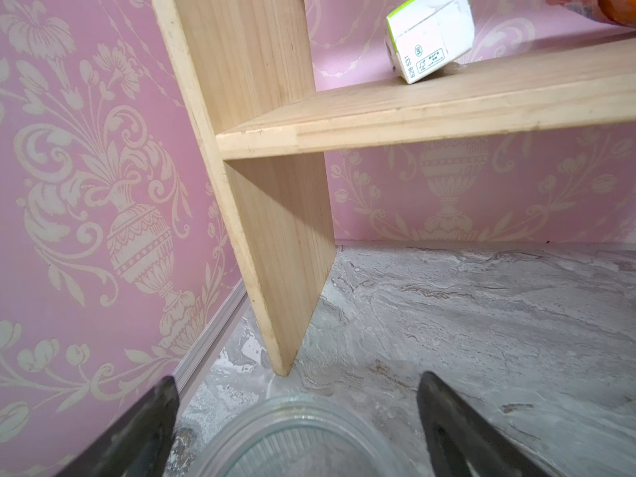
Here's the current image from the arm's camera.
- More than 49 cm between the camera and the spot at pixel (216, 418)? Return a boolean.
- False
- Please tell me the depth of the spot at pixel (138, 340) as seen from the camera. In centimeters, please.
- 28.7 cm.
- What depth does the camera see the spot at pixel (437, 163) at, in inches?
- 15.1 in.
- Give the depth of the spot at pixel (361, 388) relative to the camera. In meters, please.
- 0.243 m.
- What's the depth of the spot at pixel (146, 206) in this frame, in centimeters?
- 29.5 cm.
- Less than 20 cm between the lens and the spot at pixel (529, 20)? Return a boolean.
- False
